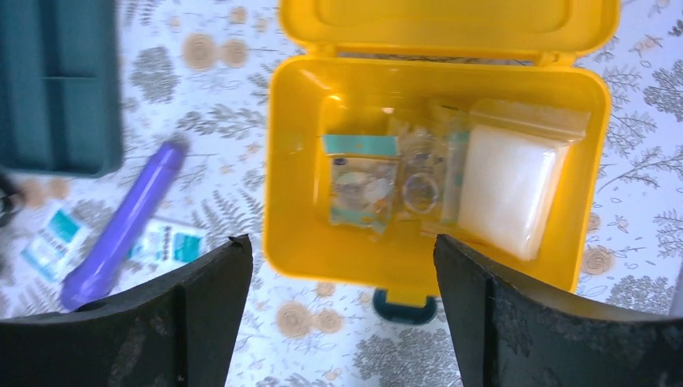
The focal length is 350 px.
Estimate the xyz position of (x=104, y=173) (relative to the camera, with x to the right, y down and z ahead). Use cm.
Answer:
(-26.9, -2.7, 38.5)

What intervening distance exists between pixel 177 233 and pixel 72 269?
164mm

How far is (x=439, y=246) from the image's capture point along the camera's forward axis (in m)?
0.14

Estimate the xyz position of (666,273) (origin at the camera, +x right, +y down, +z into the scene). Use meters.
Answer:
(0.307, 0.073, 0.329)

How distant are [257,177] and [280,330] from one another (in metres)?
0.18

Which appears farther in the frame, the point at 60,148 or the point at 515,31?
the point at 60,148

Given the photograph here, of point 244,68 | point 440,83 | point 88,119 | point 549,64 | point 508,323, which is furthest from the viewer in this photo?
point 88,119

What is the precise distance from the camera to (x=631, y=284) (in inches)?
13.24

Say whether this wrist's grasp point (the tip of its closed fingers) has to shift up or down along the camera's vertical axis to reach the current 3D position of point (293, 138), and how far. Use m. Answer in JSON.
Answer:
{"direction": "up", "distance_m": 0.067}

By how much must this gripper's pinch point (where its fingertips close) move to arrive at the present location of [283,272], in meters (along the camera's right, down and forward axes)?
(-0.044, 0.037, 0.106)

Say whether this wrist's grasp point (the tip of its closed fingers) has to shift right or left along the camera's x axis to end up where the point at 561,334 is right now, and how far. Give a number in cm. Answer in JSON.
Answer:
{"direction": "right", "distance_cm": 3.9}

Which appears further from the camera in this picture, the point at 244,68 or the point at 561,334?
the point at 244,68

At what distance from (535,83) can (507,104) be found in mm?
37

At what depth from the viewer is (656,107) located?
31.1cm

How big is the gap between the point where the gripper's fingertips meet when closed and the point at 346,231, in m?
0.21

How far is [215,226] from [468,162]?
0.28m

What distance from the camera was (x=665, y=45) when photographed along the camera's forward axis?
11.97 inches

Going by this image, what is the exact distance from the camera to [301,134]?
0.31 m

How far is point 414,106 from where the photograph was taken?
1.108ft

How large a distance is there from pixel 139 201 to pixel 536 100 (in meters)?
0.39

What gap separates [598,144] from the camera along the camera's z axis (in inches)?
8.34

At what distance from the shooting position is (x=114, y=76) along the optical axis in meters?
0.39

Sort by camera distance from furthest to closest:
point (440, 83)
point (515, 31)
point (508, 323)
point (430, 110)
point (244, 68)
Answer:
point (244, 68) > point (430, 110) > point (440, 83) > point (515, 31) > point (508, 323)

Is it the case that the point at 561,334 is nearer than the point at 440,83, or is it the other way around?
the point at 561,334

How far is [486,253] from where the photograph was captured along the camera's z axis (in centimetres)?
30.9

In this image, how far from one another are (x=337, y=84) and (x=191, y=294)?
25.1 centimetres

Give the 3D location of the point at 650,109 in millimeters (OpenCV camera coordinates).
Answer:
(277, -80, 312)
